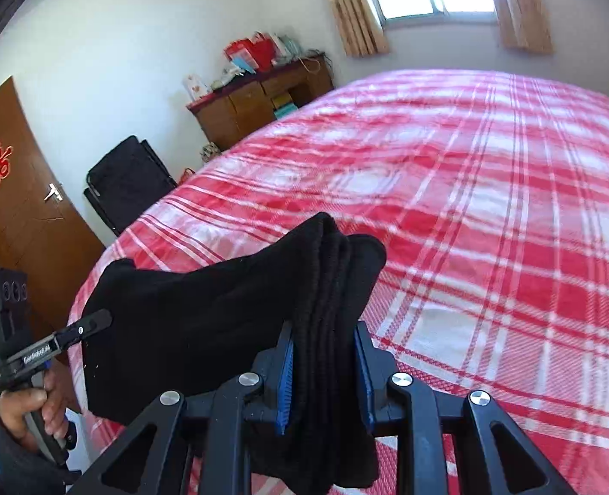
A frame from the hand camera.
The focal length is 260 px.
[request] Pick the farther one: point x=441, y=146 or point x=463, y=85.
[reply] Point x=463, y=85
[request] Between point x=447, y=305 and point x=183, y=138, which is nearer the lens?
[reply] Point x=447, y=305
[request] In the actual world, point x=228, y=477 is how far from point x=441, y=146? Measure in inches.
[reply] ~16.4 inches
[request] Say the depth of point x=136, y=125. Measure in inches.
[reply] ~63.0 inches
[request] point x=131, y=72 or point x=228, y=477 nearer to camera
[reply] Point x=228, y=477
